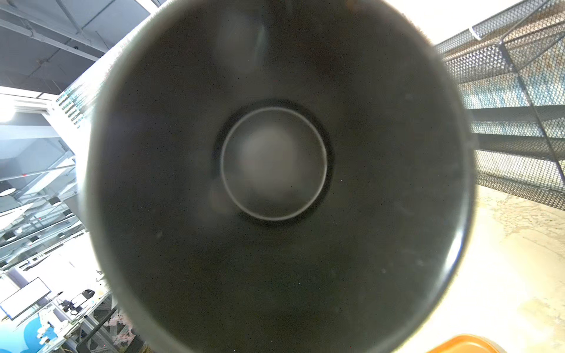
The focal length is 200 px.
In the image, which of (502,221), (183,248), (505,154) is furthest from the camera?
(505,154)

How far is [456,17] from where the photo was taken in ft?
1.446

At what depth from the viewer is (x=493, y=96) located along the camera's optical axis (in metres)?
0.472

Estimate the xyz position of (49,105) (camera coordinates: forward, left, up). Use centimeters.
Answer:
(65.8, 76.4, 21.3)

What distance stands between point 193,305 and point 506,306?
1.720ft

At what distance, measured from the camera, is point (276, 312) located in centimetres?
7.8

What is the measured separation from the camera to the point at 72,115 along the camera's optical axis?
0.660 m

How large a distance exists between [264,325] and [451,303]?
0.501m

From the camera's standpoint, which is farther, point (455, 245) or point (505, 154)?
point (505, 154)

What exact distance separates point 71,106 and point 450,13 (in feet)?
3.617

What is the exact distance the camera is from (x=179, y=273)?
0.074 meters

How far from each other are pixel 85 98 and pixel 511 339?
114.8 centimetres

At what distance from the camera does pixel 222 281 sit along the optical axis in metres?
0.084

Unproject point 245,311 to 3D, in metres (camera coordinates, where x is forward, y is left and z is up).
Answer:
(0.075, 0.013, -0.049)

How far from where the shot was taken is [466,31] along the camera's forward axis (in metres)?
0.403

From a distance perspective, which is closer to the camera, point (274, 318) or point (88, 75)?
point (274, 318)

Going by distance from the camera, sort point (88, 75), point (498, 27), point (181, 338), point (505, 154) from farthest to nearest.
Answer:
point (88, 75) → point (505, 154) → point (498, 27) → point (181, 338)

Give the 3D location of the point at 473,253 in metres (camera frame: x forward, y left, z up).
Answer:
(0.436, -0.427, -0.163)

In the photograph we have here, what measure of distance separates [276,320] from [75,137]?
0.926 metres

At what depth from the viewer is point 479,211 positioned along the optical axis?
0.504 meters

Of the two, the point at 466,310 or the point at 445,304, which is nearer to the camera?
the point at 466,310

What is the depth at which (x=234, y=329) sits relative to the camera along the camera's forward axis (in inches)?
2.63

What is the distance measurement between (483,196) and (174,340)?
746 millimetres
